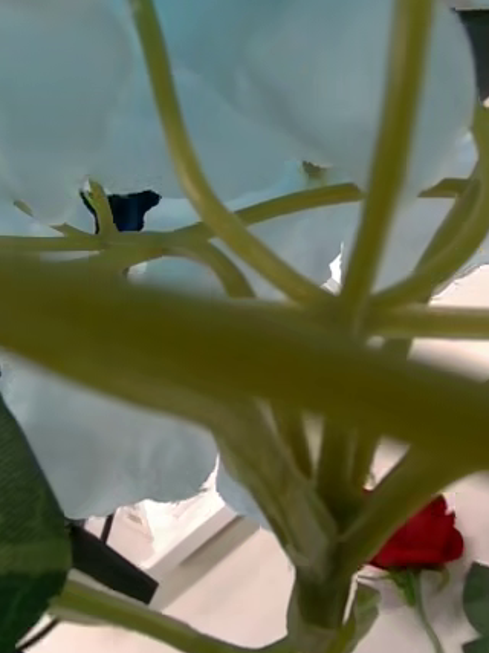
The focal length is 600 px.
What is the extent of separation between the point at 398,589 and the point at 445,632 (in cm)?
5.2

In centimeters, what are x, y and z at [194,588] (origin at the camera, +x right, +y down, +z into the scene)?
(-5.0, 26.2, 58.5)

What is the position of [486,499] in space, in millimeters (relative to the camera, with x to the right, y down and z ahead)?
(194, 138, 462)

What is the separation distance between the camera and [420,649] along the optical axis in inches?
16.13

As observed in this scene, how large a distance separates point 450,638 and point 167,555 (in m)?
0.286

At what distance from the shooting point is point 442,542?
1.411 ft

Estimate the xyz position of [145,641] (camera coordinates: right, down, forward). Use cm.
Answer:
(-9.7, 30.9, 57.1)

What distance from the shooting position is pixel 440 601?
42.4 centimetres

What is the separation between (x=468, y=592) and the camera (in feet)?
1.337

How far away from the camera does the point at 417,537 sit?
0.427 metres

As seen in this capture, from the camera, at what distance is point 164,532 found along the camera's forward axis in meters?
0.653

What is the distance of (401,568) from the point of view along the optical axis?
443 mm

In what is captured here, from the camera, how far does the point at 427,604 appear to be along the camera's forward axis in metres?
0.430

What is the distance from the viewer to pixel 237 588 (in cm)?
55.1
